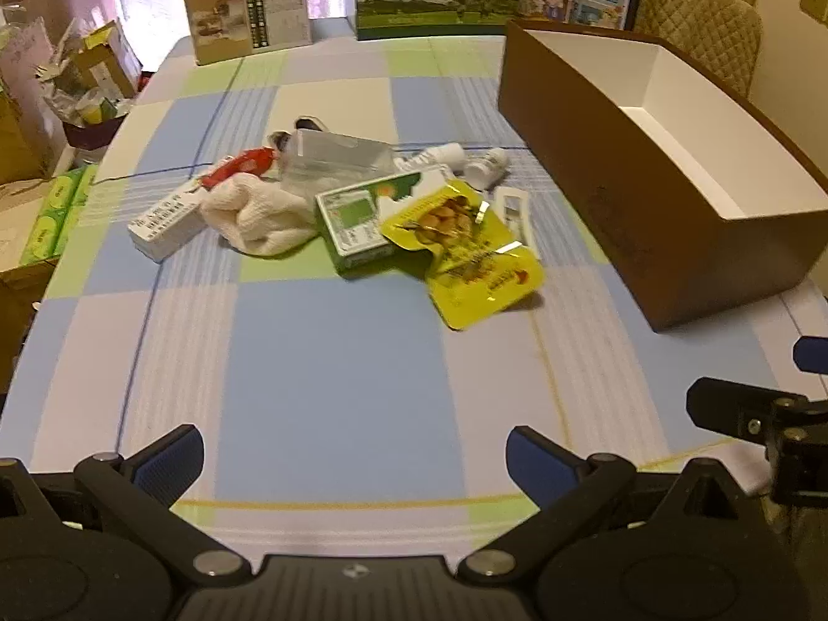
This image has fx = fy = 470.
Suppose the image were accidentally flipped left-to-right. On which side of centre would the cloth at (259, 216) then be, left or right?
Right
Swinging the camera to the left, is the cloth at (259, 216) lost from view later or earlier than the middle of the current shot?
Later
